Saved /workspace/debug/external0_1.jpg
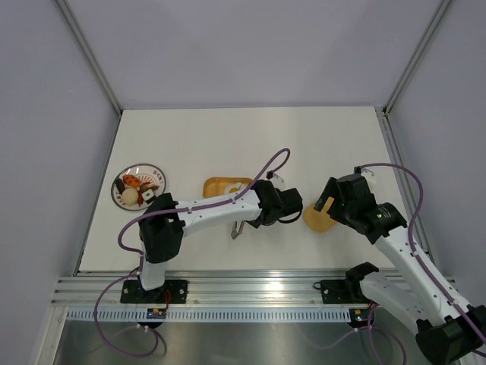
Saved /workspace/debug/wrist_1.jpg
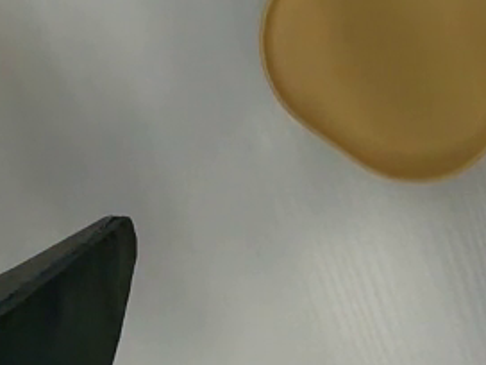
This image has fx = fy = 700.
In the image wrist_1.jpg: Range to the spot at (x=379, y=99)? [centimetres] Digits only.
26.4
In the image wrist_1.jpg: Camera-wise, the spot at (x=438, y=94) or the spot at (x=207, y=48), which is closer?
spot at (x=438, y=94)
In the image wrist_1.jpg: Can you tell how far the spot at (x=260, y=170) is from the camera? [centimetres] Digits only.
30.0
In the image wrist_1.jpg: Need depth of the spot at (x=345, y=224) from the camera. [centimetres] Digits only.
29.0
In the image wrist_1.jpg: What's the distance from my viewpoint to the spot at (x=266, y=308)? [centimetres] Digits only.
31.7
